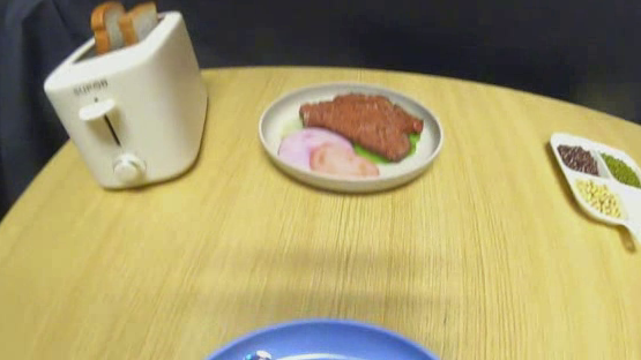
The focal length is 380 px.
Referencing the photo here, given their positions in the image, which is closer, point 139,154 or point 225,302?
point 225,302

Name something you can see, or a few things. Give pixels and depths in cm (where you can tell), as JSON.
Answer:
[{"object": "white toaster", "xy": [128, 102], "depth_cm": 30.7}, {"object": "round wooden table", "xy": [71, 309], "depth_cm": 26.2}, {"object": "divided dish", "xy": [609, 179]}]

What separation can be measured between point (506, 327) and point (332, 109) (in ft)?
1.065

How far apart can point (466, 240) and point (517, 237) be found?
56 mm

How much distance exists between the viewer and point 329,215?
0.342m

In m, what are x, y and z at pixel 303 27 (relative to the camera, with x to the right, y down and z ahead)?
(-0.020, -0.328, 0.649)

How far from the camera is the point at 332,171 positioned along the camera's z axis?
372mm

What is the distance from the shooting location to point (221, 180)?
1.278ft

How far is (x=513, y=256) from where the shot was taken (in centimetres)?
29.7

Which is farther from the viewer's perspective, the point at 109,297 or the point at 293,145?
the point at 293,145

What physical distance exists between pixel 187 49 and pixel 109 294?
34.2 centimetres

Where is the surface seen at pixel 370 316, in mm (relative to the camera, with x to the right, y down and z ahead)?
(39, 112, 259)

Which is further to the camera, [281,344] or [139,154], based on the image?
[139,154]

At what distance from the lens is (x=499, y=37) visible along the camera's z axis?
556 mm

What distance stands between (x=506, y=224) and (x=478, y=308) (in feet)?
0.357

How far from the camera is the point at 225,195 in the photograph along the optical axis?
1.214 feet

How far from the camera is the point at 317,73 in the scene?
610mm

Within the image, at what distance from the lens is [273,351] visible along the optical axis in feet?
0.731
